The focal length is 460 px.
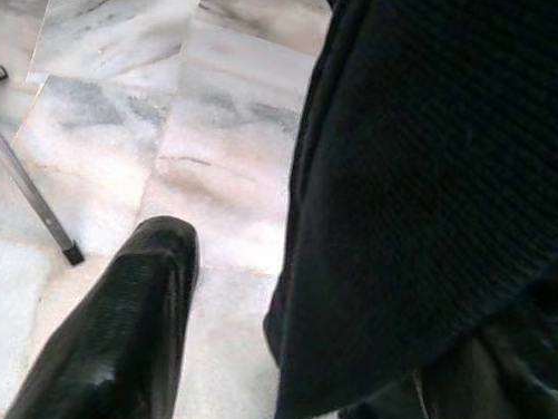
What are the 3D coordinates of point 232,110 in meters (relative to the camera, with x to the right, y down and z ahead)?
(-0.093, -0.196, 0.891)

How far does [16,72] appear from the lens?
2.933ft

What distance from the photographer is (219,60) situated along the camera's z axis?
94.6 cm

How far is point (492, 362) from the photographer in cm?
6.1

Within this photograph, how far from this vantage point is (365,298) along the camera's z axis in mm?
71

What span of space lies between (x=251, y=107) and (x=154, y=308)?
86.2cm

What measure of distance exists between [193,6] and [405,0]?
3.497 ft

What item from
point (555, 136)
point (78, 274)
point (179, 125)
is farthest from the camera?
point (179, 125)

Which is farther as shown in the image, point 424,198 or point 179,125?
point 179,125

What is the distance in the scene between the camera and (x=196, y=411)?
658 mm

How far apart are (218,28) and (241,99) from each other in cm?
20.6

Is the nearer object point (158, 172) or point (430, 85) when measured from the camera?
point (430, 85)

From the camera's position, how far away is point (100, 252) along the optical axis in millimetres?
745

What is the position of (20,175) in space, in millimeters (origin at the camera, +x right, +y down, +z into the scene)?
(-379, -50, 643)

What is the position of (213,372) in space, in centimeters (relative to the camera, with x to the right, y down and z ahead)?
(-10.1, 25.0, 68.3)

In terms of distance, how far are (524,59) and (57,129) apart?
0.918 m

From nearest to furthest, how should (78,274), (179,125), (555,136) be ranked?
1. (555,136)
2. (78,274)
3. (179,125)

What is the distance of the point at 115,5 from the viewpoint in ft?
3.276

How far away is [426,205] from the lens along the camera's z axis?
0.205 feet

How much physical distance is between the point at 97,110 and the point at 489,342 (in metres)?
0.918

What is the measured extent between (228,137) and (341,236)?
0.810 meters

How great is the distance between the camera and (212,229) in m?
0.781

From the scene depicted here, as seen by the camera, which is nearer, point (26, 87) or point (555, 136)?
point (555, 136)
